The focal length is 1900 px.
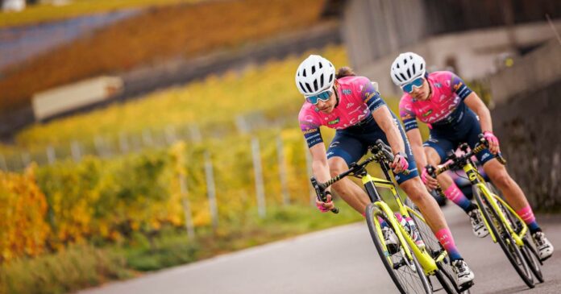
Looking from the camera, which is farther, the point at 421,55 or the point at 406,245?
the point at 421,55

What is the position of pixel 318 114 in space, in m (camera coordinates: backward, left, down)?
(-16.08, -0.32, -0.27)

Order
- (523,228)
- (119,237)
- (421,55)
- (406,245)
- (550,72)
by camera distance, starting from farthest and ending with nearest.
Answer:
(421,55) → (119,237) → (550,72) → (523,228) → (406,245)

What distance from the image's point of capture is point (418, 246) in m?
14.9

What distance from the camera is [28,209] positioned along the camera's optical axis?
37.8 m

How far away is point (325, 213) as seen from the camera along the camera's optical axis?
1727 inches

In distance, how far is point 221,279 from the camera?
27.2m

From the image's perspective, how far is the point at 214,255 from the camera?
3562cm

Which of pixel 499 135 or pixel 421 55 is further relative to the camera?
pixel 421 55

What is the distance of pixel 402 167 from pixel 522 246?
2924 mm

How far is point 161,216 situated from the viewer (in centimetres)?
3981

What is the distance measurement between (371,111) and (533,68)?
11.2m

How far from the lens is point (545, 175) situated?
26687 mm

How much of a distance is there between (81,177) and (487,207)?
23.7 metres

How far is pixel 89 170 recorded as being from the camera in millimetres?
40656

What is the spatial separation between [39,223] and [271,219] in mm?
6579

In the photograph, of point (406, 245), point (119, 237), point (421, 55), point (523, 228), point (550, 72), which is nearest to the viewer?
point (406, 245)

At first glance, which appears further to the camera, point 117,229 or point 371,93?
point 117,229

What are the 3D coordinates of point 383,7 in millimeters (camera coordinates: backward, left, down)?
(-78875, -4270, -5793)

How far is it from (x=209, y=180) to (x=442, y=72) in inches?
897

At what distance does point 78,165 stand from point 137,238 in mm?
3254

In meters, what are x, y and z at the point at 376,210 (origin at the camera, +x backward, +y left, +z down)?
(-14.41, -0.72, 0.48)

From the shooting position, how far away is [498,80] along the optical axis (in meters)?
29.6
